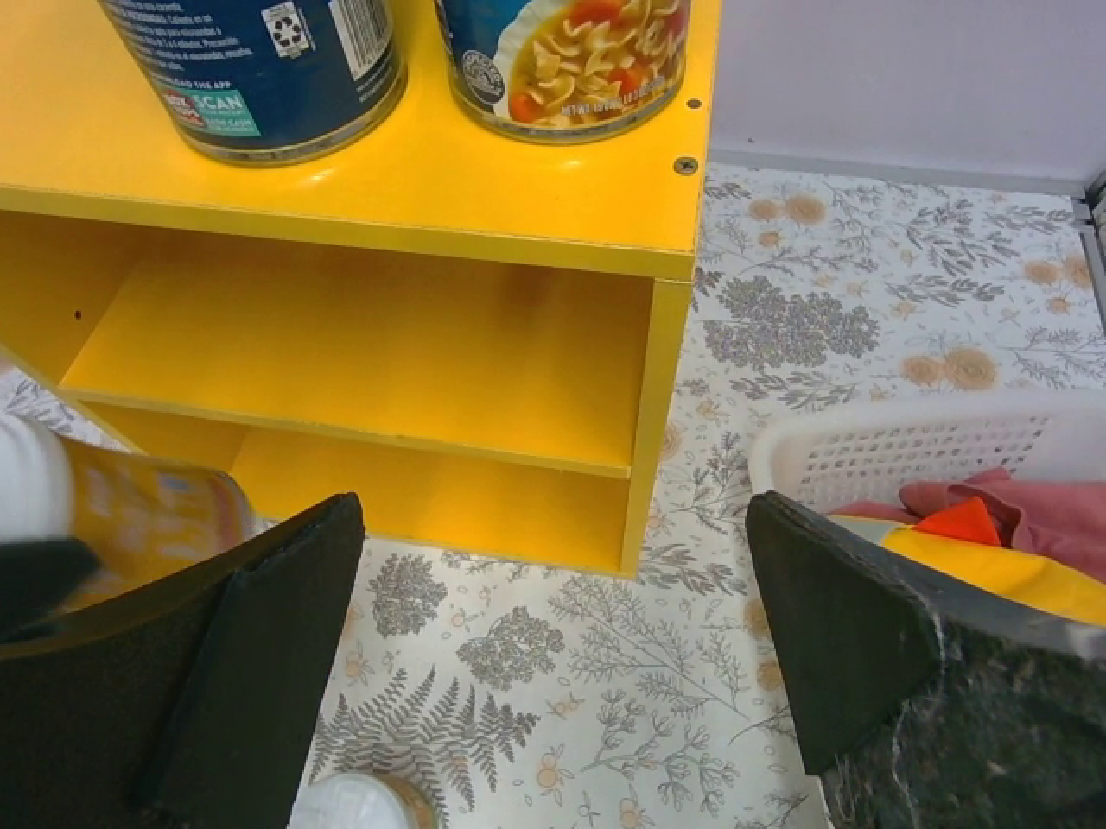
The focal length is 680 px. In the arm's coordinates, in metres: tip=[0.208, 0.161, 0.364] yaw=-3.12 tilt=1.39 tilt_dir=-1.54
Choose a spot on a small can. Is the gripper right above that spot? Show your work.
Small can: pixel (263, 82)
Spot straight below the gripper: (591, 706)
Error right in the image ≈ -0.087 m
Error up in the image ≈ 0.130 m
Image right, in the arm's axes = (cos(yaw), sin(yaw)) = (cos(-3.12), sin(-3.12)) = (-1.000, -0.022)
Image up, in the arm's axes = (-sin(yaw), cos(yaw)) = (0.022, -1.000)
Move = error right × image right + error up × image up = -0.087 × (-1.000, -0.022) + 0.130 × (0.022, -1.000) = (0.090, -0.128) m
New position = tip + move = (0.208, 0.161) + (0.090, -0.128) = (0.298, 0.033) m
Length of the move = √(0.090² + (-0.128)²) = 0.156 m
Lined up (within 0.02 m)? 0.156 ≥ 0.02, so no
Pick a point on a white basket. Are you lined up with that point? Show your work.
White basket: pixel (839, 456)
Spot straight below the gripper: (591, 706)
Error right in the image ≈ 0.174 m
Error up in the image ≈ 0.151 m
Image right, in the arm's axes = (cos(yaw), sin(yaw)) = (cos(-3.12), sin(-3.12)) = (-1.000, -0.022)
Image up, in the arm's axes = (-sin(yaw), cos(yaw)) = (0.022, -1.000)
Move = error right × image right + error up × image up = 0.174 × (-1.000, -0.022) + 0.151 × (0.022, -1.000) = (-0.171, -0.155) m
New position = tip + move = (0.208, 0.161) + (-0.171, -0.155) = (0.037, 0.006) m
Length of the move = √((-0.171)² + (-0.155)²) = 0.231 m
Lined up (within 0.02 m)? 0.231 ≥ 0.02, so no
